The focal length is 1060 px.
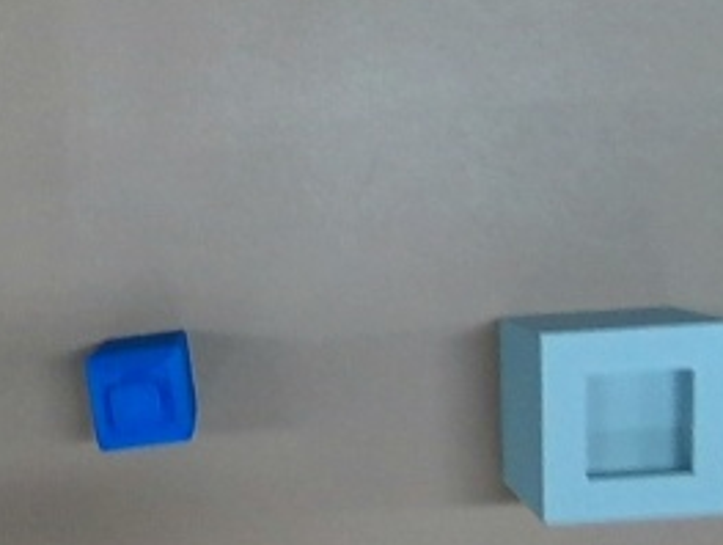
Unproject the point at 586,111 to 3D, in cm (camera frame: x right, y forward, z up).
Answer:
(11.3, 57.4, 8.1)

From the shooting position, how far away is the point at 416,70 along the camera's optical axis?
562 millimetres

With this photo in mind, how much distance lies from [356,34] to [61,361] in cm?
22.8

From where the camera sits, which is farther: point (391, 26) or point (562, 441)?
point (391, 26)

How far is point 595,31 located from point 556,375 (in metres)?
0.186

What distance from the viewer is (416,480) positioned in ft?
1.887

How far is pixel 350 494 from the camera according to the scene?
1.875ft

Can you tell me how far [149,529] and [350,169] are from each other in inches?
8.70

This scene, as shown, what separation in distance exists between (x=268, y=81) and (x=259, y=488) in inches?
8.45

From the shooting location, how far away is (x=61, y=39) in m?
0.540

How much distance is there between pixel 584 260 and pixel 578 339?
0.288 feet

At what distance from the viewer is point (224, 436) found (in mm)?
562

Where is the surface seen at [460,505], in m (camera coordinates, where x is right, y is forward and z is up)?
(0.053, 0.579, -0.127)

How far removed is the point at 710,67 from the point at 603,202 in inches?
3.37

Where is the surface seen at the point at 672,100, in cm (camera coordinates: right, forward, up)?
(15.7, 57.9, 8.6)

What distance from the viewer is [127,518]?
0.558m

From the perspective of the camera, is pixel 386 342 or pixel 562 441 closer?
pixel 562 441

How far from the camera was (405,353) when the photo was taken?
1.872 feet

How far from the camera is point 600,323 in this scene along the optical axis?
535 mm

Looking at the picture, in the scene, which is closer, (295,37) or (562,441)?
(562,441)

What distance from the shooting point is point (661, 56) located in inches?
22.71
